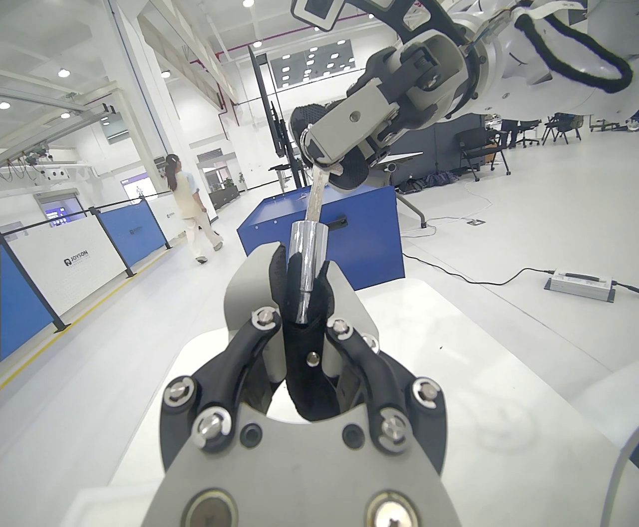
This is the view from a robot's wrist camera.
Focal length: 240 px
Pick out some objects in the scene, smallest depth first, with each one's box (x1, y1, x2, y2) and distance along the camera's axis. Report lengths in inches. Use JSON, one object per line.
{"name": "blue cabinet", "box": [237, 186, 404, 290], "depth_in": 24.3}
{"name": "blue and white barrier panel", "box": [9, 216, 125, 315], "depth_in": 111.3}
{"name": "black office chair", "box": [455, 128, 511, 181], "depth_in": 141.4}
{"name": "blue and white barrier panel", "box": [148, 195, 185, 241], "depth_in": 203.7}

